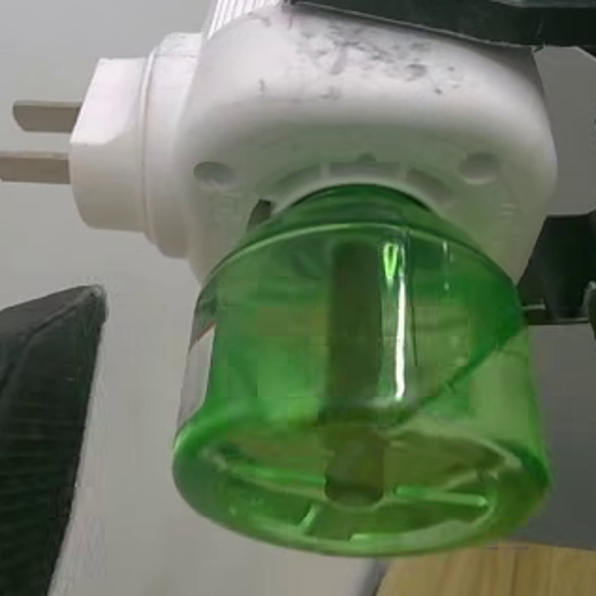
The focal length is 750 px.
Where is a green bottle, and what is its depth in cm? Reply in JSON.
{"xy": [360, 410], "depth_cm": 7.9}
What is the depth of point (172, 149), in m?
0.100
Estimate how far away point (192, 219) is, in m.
0.105
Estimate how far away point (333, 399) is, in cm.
8.0
